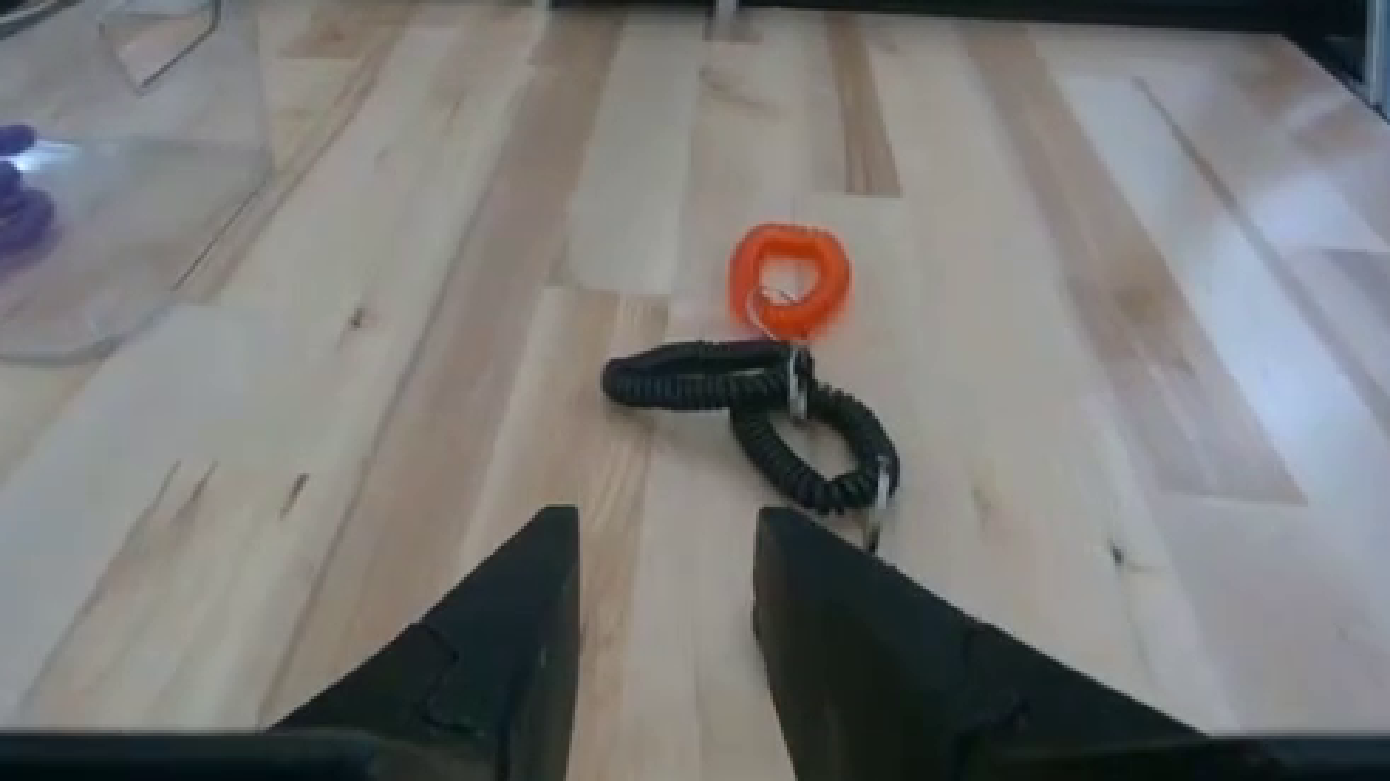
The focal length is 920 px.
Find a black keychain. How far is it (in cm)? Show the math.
Pixel: (748, 380)
Edge pixels: (744, 450), (802, 349)
Size in pixels = √((802 − 744)² + (450 − 349)²) = 116 px
Actual size ≈ 3.3 cm
Depth = focal length × actual size ÷ size in pixels = 920 × 3.3 ÷ 116 = 26.2 cm
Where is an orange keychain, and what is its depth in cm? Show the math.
Pixel: (794, 318)
Edge pixels: (731, 281), (850, 281)
Size in pixels = 850 − 731 = 119 px
Actual size ≈ 4.2 cm
Depth = focal length × actual size ÷ size in pixels = 920 × 4.2 ÷ 119 = 32.5 cm
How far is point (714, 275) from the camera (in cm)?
33.6
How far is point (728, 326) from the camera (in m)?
0.31
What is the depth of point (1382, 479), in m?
0.26
